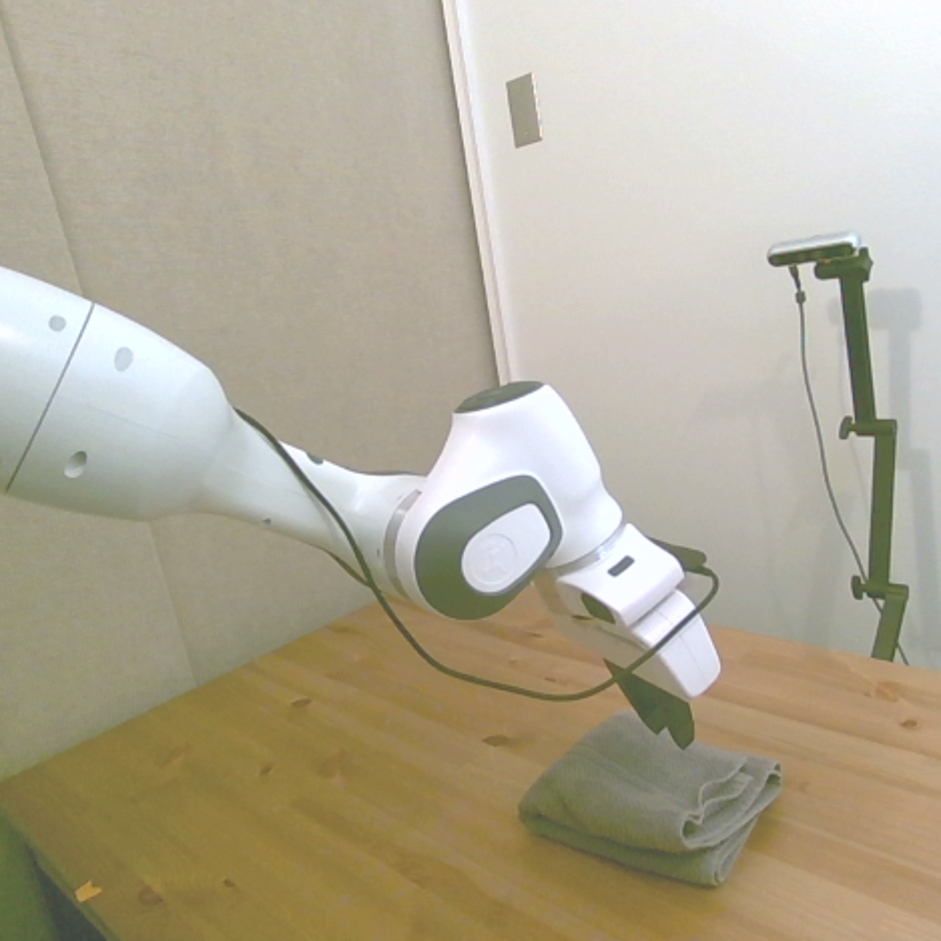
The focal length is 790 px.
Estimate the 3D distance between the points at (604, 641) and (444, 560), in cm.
19.8
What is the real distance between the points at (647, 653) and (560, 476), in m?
0.150
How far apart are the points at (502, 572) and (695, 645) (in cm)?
15.3
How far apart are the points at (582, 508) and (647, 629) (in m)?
0.097
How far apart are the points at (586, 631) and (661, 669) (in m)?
0.100
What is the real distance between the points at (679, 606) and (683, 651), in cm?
3.1
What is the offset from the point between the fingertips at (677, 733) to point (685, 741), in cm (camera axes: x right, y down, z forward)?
0.4, 0.1, -2.0
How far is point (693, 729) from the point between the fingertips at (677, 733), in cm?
2.3
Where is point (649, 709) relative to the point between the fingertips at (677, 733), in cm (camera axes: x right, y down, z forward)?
-2.5, -2.2, -0.4
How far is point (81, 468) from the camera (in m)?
0.388
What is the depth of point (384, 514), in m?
0.562
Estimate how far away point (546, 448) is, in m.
0.553
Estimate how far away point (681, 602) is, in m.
0.571
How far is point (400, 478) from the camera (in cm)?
60.5
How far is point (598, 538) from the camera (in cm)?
58.2
